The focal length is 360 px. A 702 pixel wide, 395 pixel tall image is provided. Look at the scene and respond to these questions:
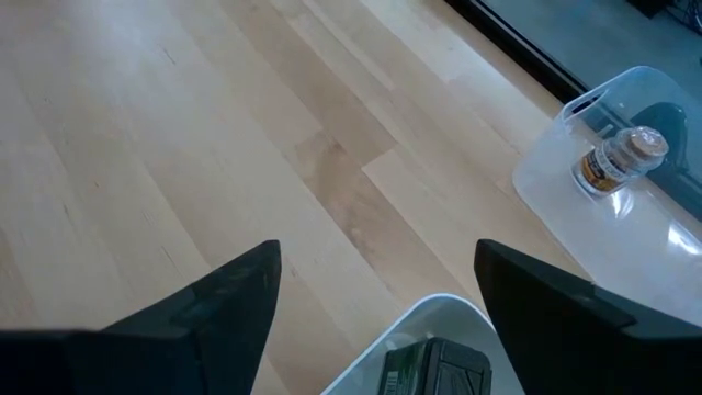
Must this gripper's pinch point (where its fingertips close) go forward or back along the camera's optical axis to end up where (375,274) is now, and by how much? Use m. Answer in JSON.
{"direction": "forward", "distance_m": 0.153}

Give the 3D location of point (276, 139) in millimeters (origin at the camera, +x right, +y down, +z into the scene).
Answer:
(-62, -48, 301)

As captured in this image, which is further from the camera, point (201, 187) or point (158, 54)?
point (158, 54)

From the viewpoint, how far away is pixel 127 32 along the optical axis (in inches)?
12.90

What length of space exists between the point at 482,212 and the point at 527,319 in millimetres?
231

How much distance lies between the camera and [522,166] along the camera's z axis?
31.6 cm

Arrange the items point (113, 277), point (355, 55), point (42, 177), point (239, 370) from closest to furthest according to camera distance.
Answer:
point (239, 370) → point (113, 277) → point (42, 177) → point (355, 55)

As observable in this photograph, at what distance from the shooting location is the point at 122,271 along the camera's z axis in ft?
0.77

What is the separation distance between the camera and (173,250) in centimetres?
24.6

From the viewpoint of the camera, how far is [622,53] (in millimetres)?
1969

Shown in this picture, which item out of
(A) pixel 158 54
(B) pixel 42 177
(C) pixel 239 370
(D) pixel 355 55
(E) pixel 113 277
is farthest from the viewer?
(D) pixel 355 55

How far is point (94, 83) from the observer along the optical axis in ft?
0.97

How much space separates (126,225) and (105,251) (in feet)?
0.07

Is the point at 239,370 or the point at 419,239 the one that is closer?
the point at 239,370

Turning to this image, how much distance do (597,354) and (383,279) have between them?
0.20 metres

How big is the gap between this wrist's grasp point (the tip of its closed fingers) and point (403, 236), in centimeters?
17.3

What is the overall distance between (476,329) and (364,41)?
30.9 centimetres

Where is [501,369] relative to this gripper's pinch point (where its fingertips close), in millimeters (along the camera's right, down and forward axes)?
(66, 68, 68)

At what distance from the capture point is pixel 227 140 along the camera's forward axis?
11.52 inches

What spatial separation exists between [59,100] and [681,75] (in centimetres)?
274.6

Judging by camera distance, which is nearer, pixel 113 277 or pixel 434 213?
pixel 113 277

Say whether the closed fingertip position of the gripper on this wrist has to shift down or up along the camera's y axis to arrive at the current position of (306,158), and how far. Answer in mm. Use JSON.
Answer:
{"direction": "up", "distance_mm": 51}

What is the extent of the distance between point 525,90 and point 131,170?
0.39 metres

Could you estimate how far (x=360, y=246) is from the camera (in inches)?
10.62

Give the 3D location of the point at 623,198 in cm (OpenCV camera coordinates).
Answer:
(26.1, 0.1, 33.5)

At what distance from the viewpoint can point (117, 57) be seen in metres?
0.31

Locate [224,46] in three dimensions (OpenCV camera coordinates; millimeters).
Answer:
(-121, -144, 339)
